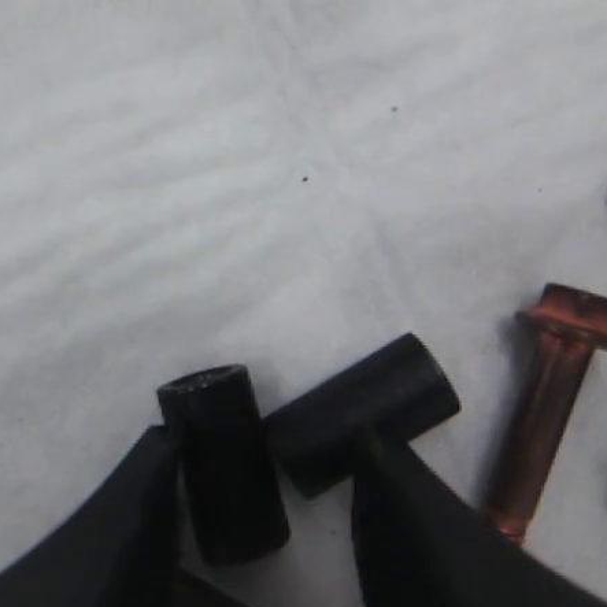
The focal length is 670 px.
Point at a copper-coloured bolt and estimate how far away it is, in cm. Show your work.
Position in the image: (554, 398)
Edge pixels: (482, 497), (595, 293)
Apparent size = sqrt((595 - 482)^2 + (497 - 293)^2) = 233 px
Real size ≈ 4.8 cm
Depth = focal length * real size / apparent size = 670 * 4.8 / 233 = 13.8 cm
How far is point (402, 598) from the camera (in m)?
0.091
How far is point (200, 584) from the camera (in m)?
0.135
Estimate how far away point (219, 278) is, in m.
0.138
